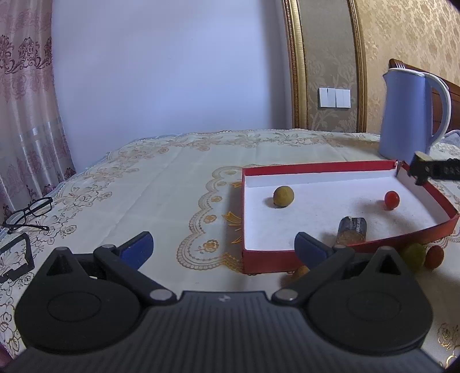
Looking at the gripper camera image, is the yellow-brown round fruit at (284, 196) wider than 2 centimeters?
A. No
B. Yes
B

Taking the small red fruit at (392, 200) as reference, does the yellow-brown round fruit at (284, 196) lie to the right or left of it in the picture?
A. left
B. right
A

